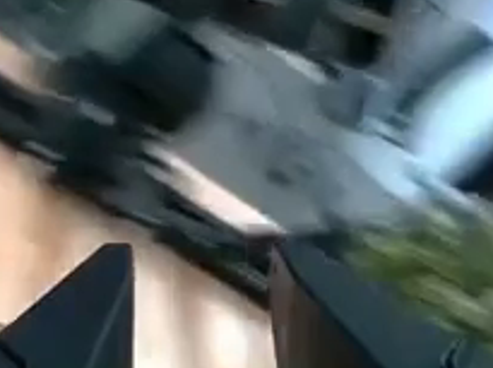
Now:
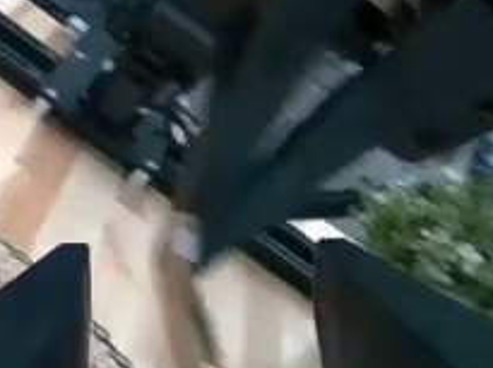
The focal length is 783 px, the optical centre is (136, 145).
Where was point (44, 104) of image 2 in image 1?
[42, 165]
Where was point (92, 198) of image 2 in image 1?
hidden
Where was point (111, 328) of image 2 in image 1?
out of view
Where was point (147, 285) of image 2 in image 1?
[162, 351]
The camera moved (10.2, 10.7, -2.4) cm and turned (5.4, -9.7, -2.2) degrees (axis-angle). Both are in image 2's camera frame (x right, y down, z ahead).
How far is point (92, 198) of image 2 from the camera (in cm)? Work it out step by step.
Match in image 1: hidden, so can't triangulate
Depth by eye: about 62.6 cm
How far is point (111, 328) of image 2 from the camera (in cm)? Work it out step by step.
Match in image 1: out of view, so can't triangulate
Depth by eye: about 51.9 cm
